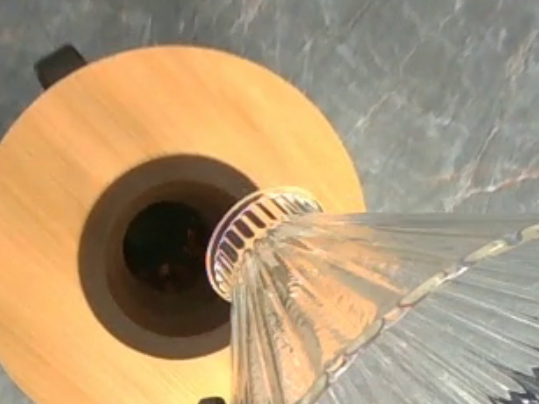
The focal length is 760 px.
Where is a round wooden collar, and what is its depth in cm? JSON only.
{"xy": [171, 129], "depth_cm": 21.3}
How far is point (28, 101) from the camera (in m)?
0.287
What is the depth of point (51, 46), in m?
0.285
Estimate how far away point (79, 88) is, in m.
0.202
